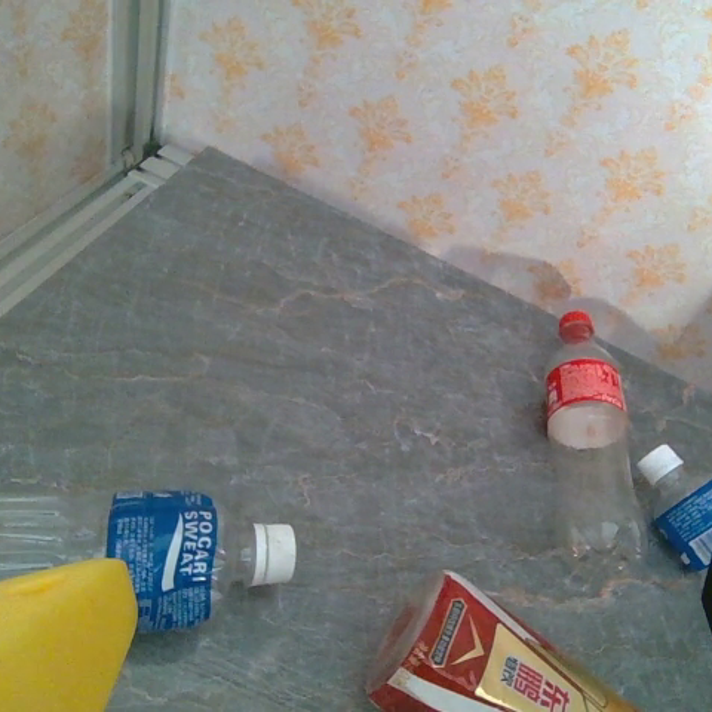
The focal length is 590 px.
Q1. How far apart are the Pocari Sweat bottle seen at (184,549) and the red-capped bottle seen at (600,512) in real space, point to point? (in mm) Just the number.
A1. 262

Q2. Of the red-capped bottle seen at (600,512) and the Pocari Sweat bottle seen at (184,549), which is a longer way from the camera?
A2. red-capped bottle

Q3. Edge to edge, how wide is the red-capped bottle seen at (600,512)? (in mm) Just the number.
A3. 59

